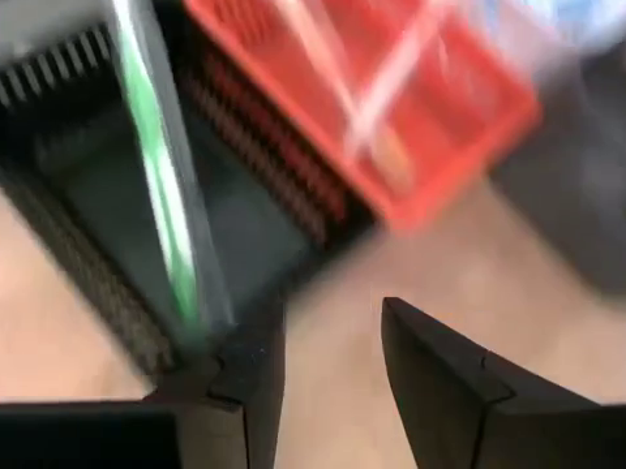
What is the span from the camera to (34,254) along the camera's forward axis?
7.48 inches

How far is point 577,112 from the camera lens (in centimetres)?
29.7

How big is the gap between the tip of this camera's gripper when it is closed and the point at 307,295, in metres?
0.10

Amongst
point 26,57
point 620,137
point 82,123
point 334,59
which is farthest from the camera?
point 620,137

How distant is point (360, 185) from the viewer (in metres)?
0.17

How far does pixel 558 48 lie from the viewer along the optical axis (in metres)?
0.20

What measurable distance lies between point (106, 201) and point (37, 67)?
65 millimetres

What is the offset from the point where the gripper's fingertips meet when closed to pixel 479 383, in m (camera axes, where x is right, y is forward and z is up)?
(0.021, -0.045, -0.002)

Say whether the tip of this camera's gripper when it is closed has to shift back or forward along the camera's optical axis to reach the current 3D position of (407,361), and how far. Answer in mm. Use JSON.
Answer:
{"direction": "back", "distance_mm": 22}

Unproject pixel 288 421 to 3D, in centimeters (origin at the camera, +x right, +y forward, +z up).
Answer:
(-1.1, 18.9, -8.5)

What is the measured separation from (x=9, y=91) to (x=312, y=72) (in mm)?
158

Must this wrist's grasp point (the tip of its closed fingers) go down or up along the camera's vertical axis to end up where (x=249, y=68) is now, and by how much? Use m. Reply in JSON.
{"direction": "up", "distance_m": 0.092}

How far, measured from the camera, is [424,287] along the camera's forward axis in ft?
0.74

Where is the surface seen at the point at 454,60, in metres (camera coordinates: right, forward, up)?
(0.075, 0.230, 0.093)

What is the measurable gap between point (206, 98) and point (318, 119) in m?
0.07

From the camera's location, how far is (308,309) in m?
0.21

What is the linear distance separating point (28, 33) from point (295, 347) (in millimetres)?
227

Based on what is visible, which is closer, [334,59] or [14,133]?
[14,133]

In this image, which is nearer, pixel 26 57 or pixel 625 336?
pixel 26 57

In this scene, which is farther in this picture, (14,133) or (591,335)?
(591,335)

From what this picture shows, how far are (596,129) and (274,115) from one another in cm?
23.4

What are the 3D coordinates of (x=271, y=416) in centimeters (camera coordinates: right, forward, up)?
(-0.8, 8.4, -3.6)

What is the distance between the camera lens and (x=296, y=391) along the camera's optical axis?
19.5 cm

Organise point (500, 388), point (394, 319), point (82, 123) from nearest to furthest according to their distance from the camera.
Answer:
point (500, 388) < point (394, 319) < point (82, 123)

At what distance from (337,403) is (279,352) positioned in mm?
122

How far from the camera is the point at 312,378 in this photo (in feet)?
0.65

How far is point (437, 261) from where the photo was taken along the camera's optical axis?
9.24 inches
